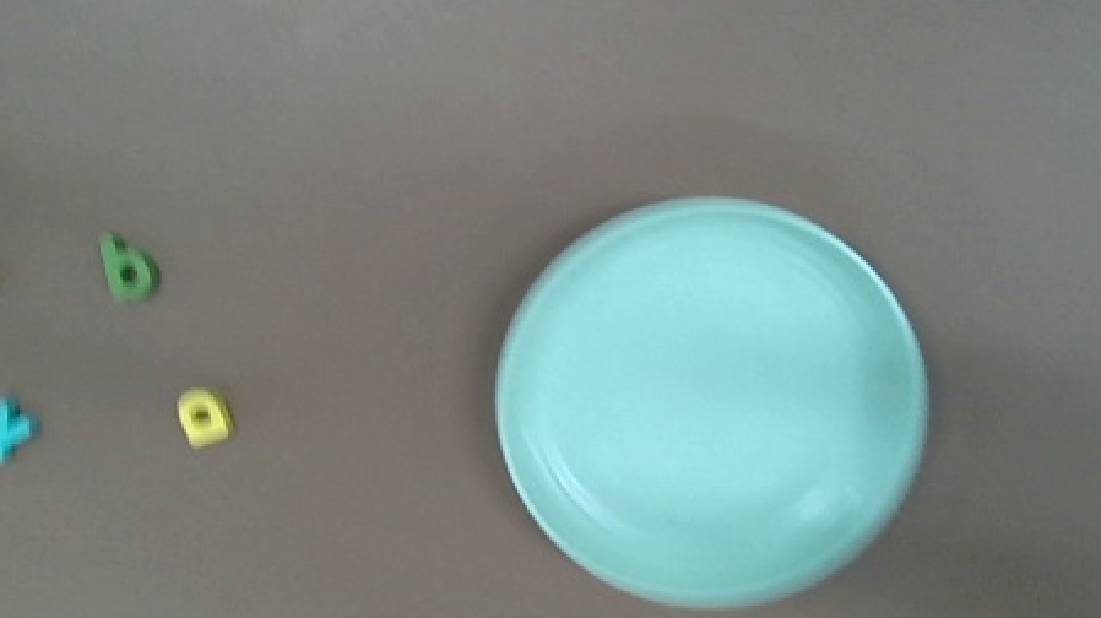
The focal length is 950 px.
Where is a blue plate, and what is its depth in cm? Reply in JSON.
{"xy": [712, 383], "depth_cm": 46.6}
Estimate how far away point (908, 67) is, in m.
0.42
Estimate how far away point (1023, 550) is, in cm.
47.0
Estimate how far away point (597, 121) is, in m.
0.45
